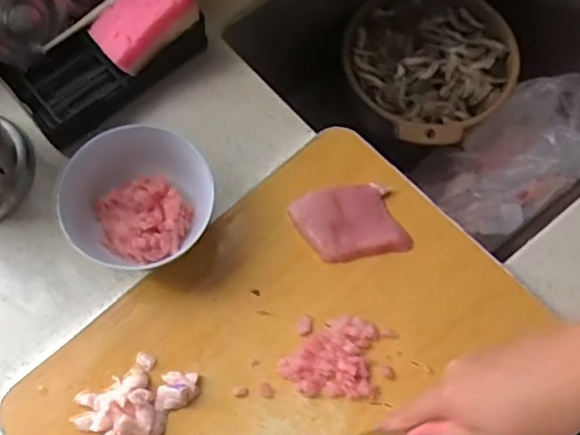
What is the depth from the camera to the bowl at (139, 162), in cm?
49.3
